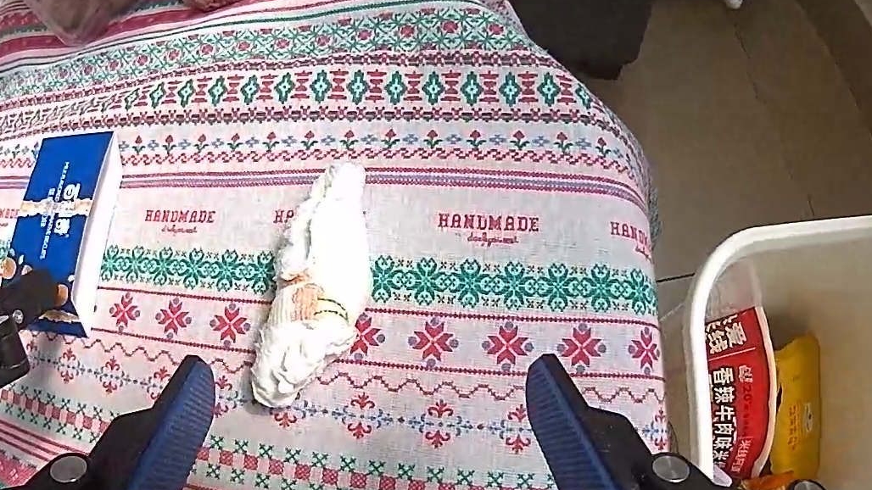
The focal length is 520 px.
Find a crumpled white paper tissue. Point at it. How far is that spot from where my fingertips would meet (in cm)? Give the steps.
Where the fingertips would meet: pixel (378, 376), depth ~ 12.9 cm
Crumpled white paper tissue: pixel (313, 290), depth ~ 18.2 cm
Forward = object depth - fingertip depth = 18.2 - 12.9 = 5.3 cm
Right of the fingertips ~ -2.2 cm
Down from the fingertips ~ -1.6 cm
Straight-line distance = sqrt(forward**2 + right**2 + down**2) = sqrt(5.3**2 + (-2.2)**2 + (-1.6)**2) = 6.0 cm
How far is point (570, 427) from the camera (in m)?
0.089
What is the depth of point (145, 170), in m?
0.249
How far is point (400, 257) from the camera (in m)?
0.207
